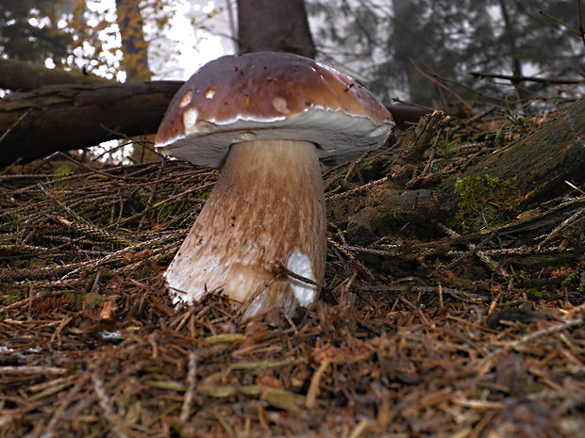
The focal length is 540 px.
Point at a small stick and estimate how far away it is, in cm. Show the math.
Location: (190, 387)
Endpoints: (184, 422), (194, 353)
Apparent span = √((194 − 184)² + (422 − 353)²) = 70 px
Physical span ≈ 3.0 cm
Distance from the camera = focal length × physical span ÷ apparent span = 540 × 3.0 ÷ 70 = 23.1 cm
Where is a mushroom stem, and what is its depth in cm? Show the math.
Location: (258, 231)
Endpoints: (224, 293), (305, 142)
Apparent span = √((305 − 224)² + (293 − 142)²) = 171 px
Physical span ≈ 10.9 cm
Distance from the camera = focal length × physical span ÷ apparent span = 540 × 10.9 ÷ 171 = 34.4 cm
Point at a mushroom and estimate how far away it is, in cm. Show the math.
Location: (263, 172)
Endpoints: (242, 316), (290, 54)
Apparent span = √((290 − 242)² + (316 − 54)²) = 266 px
Physical span ≈ 16.5 cm
Distance from the camera = focal length × physical span ÷ apparent span = 540 × 16.5 ÷ 266 = 33.5 cm
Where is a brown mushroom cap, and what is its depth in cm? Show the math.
Location: (271, 108)
Endpoints: (167, 110), (384, 106)
Apparent span = √((384 − 167)² + (110 − 106)²) = 217 px
Physical span ≈ 12.6 cm
Distance from the camera = focal length × physical span ÷ apparent span = 540 × 12.6 ÷ 217 = 31.4 cm
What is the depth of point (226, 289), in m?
0.323
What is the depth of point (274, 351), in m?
0.271
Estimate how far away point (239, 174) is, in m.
0.358
